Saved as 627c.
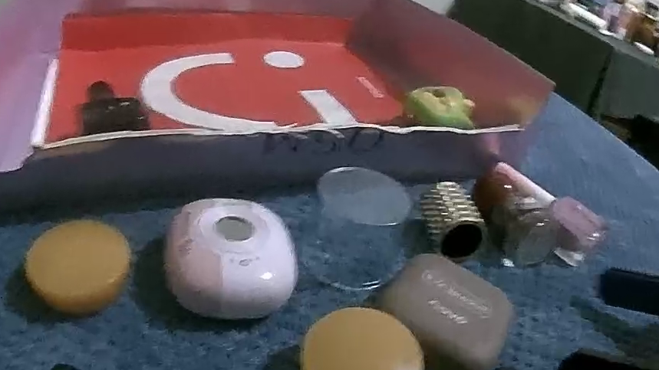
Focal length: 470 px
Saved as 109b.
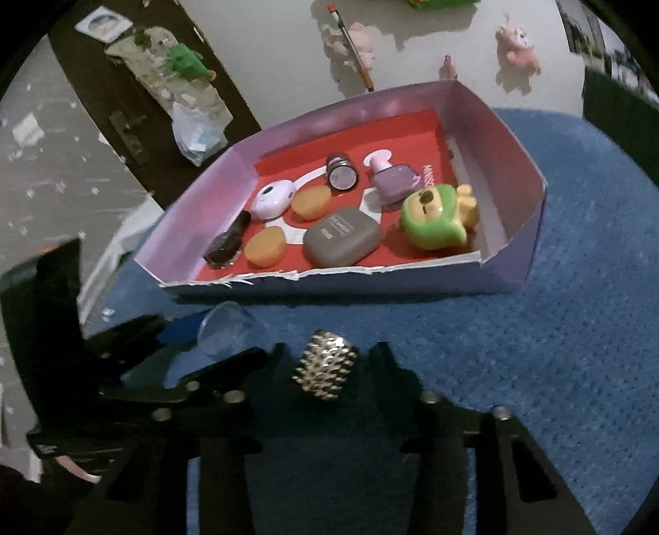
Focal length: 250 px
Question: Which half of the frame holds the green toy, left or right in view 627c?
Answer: Right

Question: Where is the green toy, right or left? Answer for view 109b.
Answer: Right

